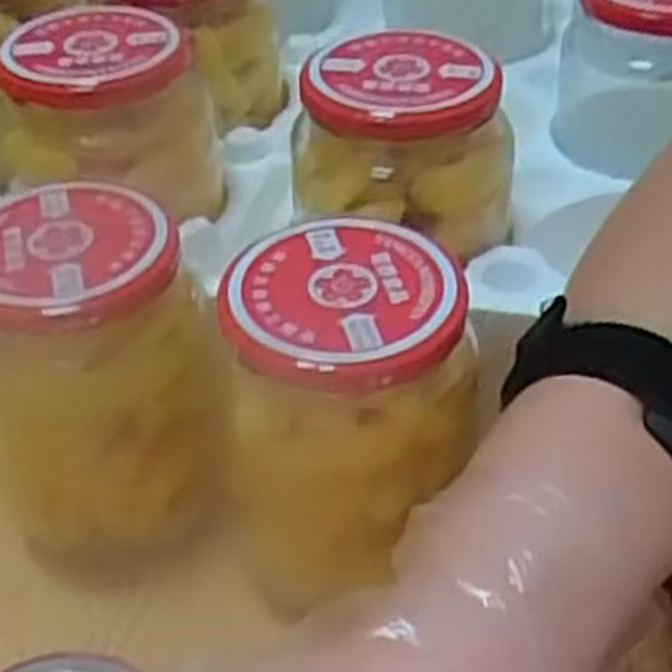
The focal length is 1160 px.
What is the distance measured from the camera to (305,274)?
1.112 feet

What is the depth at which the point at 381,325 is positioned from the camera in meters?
0.32

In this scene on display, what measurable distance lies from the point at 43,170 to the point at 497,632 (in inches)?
10.74

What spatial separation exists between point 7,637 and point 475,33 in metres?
0.41

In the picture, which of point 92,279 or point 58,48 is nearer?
point 92,279

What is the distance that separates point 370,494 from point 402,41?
0.18 meters

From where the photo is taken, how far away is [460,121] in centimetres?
39.3

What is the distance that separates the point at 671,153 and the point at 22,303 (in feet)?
0.67

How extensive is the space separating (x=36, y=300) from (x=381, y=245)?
0.336ft

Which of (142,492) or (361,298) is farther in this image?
(142,492)

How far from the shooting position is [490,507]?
282 mm

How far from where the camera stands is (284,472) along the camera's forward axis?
335 millimetres

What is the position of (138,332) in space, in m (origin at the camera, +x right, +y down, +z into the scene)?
(-0.061, -0.001, 0.361)

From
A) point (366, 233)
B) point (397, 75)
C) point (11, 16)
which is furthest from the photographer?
point (11, 16)

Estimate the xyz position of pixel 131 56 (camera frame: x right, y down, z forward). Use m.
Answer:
(-0.075, -0.102, 0.429)

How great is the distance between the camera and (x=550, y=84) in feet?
1.77

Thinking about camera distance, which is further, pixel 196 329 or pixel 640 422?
pixel 196 329

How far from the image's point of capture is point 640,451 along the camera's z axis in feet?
0.96

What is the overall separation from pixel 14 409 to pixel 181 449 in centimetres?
5.8

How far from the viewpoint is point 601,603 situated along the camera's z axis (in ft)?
0.89

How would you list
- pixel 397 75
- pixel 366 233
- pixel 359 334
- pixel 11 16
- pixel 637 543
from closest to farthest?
pixel 637 543 < pixel 359 334 < pixel 366 233 < pixel 397 75 < pixel 11 16

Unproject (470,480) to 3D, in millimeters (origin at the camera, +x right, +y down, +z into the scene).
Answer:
(35, 37, 298)

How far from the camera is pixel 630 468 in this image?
29.0 centimetres
